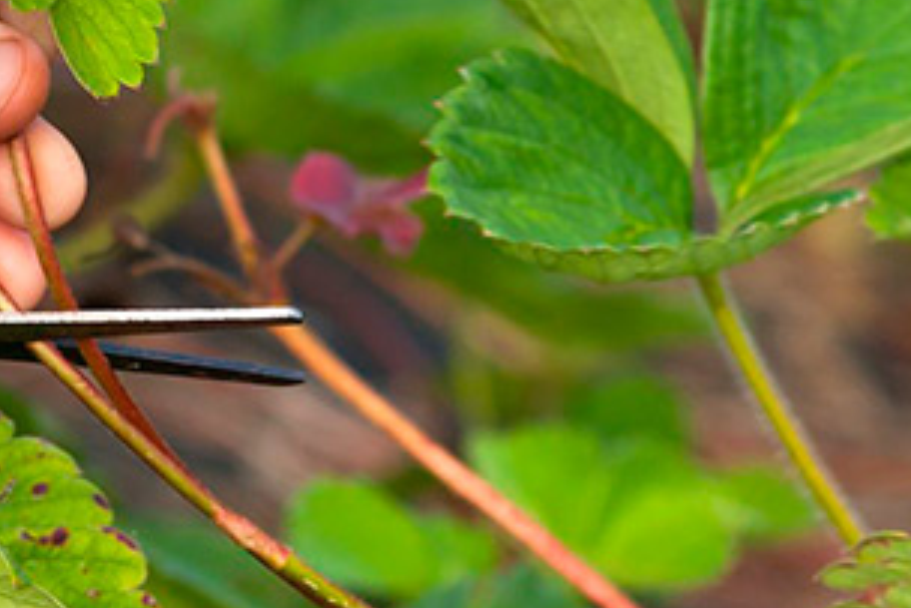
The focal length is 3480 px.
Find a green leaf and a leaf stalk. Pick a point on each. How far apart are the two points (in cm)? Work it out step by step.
Green leaf: at (582, 178), depth ≈ 52.0 cm
Leaf stalk: at (516, 516), depth ≈ 52.6 cm
Offset in the image plane ≈ 5.2 cm
Depth offset = 52.6 - 52.0 = 0.6 cm
Total distance = sqrt(offset in the image plane^2 + depth offset^2) = sqrt(5.2^2 + 0.6^2) = 5.2 cm
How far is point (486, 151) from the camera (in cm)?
51.0
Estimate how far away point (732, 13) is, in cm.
54.9
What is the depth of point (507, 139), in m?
0.52
